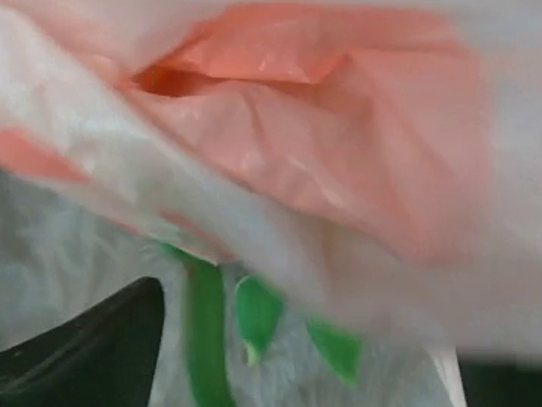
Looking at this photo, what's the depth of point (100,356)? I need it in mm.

~107 mm

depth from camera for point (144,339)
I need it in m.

~0.135 m

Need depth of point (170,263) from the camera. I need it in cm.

~19.6 cm

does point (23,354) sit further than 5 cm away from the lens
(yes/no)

yes

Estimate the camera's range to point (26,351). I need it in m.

~0.098 m

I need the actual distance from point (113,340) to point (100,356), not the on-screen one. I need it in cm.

~0.6 cm

